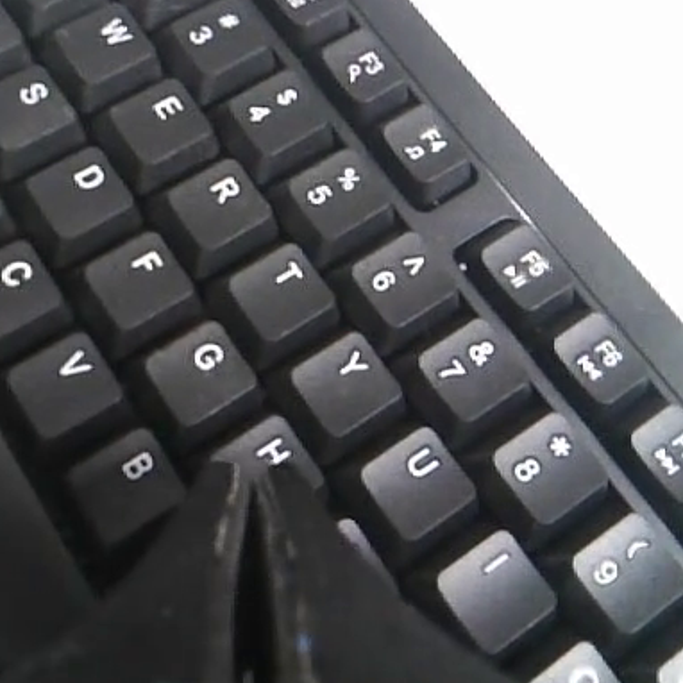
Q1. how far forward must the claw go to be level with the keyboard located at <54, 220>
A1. 4.3 cm.

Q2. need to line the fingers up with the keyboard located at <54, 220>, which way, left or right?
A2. Left.

